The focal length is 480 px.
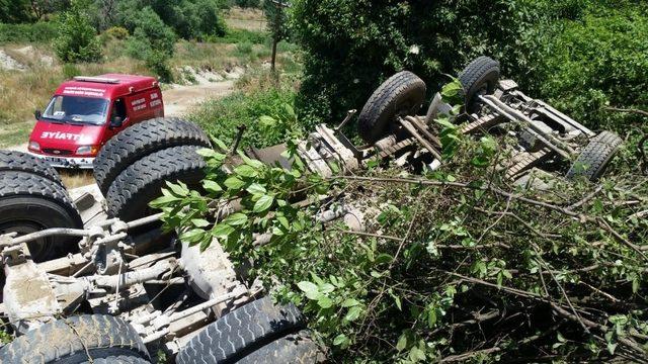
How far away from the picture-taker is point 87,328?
261cm

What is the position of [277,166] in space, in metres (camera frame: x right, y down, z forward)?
(-0.24, -0.08, 2.48)

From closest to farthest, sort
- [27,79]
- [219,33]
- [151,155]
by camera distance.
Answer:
[151,155]
[27,79]
[219,33]

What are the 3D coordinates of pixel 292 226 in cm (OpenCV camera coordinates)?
(-17, 24, 250)

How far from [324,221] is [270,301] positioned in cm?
93

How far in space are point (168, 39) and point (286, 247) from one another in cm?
4136

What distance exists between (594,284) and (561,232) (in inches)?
20.3

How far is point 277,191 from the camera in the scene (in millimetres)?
2363

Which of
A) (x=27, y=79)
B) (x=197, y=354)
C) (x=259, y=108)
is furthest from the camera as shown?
(x=27, y=79)

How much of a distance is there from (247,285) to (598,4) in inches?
530

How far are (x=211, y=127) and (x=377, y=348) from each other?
9.22 m

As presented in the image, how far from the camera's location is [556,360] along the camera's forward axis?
258 centimetres

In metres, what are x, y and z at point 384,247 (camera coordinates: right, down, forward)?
(0.38, 0.41, 3.03)

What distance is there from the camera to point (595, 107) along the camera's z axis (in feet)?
25.5

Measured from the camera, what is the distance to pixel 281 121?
99.8 inches

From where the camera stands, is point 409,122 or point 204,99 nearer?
point 409,122

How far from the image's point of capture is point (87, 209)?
15.7ft

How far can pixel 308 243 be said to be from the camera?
2.82 meters

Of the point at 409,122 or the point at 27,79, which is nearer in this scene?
the point at 409,122

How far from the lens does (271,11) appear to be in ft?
131

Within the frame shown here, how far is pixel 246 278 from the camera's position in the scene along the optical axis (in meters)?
3.62

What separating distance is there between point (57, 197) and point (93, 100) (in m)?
7.15

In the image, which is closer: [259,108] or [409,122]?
[409,122]
